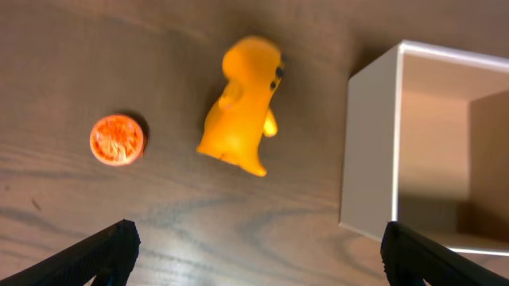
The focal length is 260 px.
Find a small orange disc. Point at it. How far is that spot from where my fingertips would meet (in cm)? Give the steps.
Where the fingertips would meet: pixel (254, 234), depth ≈ 9.5 cm
Small orange disc: pixel (117, 139), depth ≈ 26.5 cm
Ahead = object depth − fingertip depth = 26.5 − 9.5 = 17.0 cm
Right of the fingertips ≈ -14.4 cm
Down from the fingertips ≈ -3.8 cm
Total distance = √(ahead² + right² + down²) = √(17.0² + (-14.4)² + (-3.8)²) = 22.6 cm
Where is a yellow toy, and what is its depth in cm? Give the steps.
Location: (241, 119)
Opposite edges: (230, 163), (267, 40)
Apparent size = √((267 − 230)² + (163 − 40)²) = 128 px
Actual size ≈ 13.3 cm
Distance = focal length × actual size / apparent size = 260 × 13.3 / 128 = 27.0 cm
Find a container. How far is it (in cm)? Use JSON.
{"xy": [426, 166], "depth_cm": 34.1}
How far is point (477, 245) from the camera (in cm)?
25.2
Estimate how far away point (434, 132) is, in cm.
34.9
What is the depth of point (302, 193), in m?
0.32
